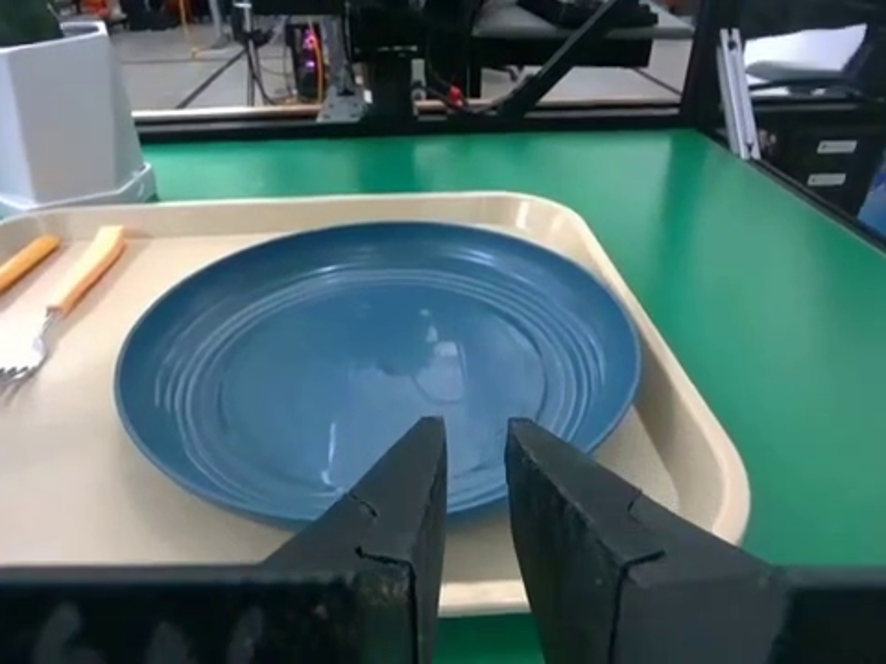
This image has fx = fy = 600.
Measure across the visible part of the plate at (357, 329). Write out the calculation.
Real size ≈ 27.8 cm
Edges: (114, 383), (640, 356)
Size in the image = √((640 − 114)² + (383 − 356)²) = 527 px
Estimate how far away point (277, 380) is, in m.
0.372
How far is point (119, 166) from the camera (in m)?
0.633
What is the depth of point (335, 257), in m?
0.476
